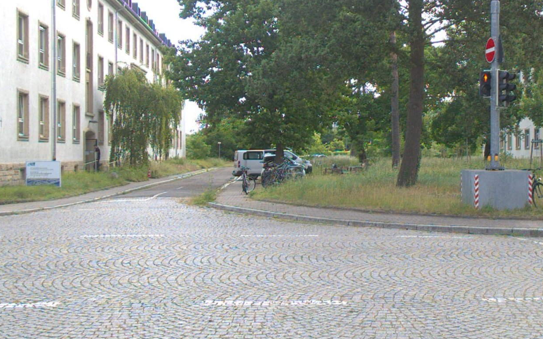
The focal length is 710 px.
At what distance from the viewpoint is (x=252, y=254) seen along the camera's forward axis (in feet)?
35.4

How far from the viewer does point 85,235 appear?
13848 millimetres

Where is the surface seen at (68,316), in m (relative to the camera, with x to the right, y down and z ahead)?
(-1.93, 1.34, 6.99)

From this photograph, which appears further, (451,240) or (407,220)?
(407,220)

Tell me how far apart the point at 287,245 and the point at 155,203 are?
12.2 m

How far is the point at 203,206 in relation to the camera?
22.2m

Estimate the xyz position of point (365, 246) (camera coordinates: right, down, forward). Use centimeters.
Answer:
(154, 121, 1164)

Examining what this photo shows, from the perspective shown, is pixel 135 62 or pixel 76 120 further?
pixel 135 62

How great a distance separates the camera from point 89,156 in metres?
46.8

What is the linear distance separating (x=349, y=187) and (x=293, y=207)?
4.58 metres

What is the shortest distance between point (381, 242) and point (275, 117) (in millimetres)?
24614

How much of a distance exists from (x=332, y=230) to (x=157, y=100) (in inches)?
1342

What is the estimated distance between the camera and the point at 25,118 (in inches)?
1352

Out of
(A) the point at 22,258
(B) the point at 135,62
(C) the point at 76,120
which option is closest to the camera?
(A) the point at 22,258

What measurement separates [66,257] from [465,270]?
234 inches

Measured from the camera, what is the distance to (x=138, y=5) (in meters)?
64.9

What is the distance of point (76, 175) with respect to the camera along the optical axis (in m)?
36.0

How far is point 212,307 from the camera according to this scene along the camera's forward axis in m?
7.28

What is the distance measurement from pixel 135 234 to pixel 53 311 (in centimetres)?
679

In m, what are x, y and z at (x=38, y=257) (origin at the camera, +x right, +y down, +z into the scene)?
(-3.45, 1.25, 10.93)

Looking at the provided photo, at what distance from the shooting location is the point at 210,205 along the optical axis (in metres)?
22.9

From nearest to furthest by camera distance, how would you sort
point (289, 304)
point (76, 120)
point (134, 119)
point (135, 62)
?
point (289, 304) < point (76, 120) < point (134, 119) < point (135, 62)

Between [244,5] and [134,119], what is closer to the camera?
[244,5]
